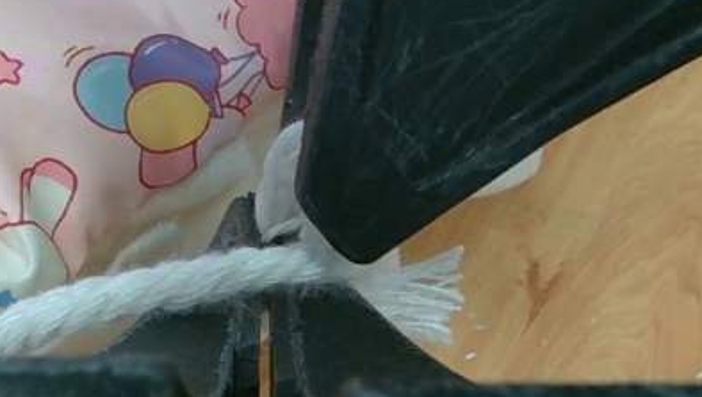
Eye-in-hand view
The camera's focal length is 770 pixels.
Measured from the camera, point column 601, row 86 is 0.085 meters away.
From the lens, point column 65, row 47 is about 0.125 meters away.
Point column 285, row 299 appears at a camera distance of 0.098 meters.
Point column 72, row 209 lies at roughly 0.128 meters from the camera.
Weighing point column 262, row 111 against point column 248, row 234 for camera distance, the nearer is point column 248, row 234.
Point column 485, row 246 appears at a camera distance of 0.280 meters.
